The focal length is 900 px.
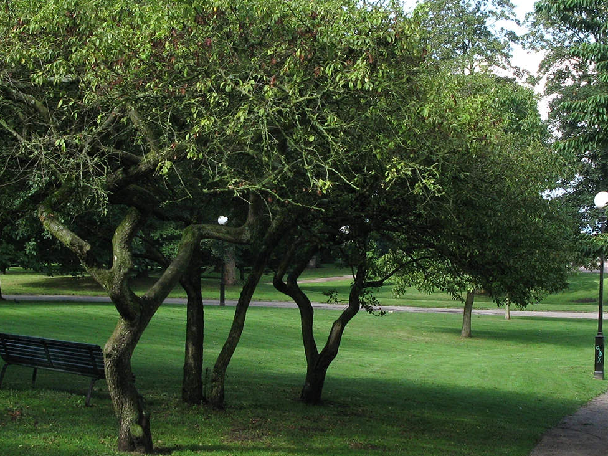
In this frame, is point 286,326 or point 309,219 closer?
point 309,219

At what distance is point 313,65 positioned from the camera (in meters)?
10.2

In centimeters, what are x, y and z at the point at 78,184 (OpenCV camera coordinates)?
(-267, -51, 1049)

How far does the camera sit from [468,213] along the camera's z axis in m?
13.2

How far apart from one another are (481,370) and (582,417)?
713 cm

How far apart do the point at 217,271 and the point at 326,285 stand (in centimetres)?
719

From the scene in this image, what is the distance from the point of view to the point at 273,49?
1006cm

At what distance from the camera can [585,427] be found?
54.7 ft

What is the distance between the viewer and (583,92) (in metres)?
43.6

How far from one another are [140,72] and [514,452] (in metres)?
7.96

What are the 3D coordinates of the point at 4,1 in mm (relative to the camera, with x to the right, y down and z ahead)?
(-3758, -2836, 10976)

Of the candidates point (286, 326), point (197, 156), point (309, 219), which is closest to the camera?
point (197, 156)

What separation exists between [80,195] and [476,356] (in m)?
19.9

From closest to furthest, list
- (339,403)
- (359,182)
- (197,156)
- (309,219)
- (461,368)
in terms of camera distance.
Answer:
1. (197,156)
2. (359,182)
3. (309,219)
4. (339,403)
5. (461,368)

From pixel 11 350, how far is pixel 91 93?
6.21m

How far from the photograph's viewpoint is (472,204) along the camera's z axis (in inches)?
525

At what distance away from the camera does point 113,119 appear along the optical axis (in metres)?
10.4

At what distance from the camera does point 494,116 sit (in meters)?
15.3

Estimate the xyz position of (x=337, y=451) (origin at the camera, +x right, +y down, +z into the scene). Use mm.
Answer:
(438, 2951, 12073)

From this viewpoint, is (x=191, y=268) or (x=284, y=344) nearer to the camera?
(x=191, y=268)

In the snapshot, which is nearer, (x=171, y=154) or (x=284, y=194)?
(x=171, y=154)

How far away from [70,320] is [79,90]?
2034 centimetres

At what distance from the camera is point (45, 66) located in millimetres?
10003
